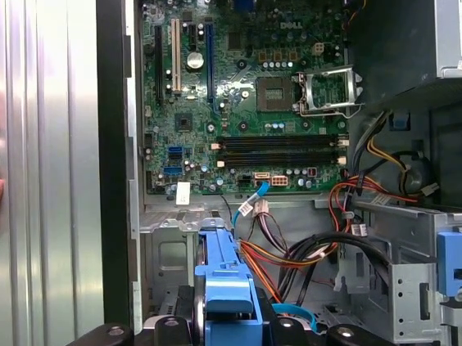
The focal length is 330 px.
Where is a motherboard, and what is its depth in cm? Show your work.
Position in the image: (228, 129)
Endpoints: (244, 11), (245, 192)
Size in pixels = √((245 − 244)² + (192 − 11)²) = 181 px
True size ≈ 21.9 cm
Distance from the camera = focal length × true size ÷ size in pixels = 330 × 21.9 ÷ 181 = 39.9 cm
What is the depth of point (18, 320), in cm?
41.1
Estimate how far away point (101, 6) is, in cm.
23.4
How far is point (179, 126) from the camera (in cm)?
38.8
